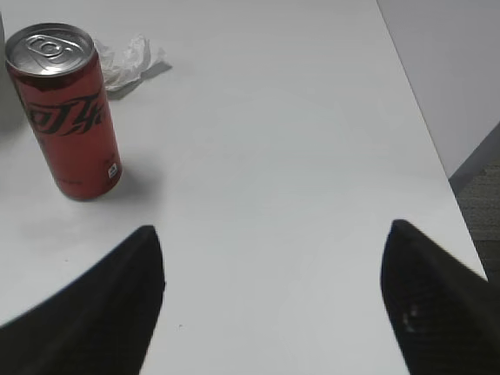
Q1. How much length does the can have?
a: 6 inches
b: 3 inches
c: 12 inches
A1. a

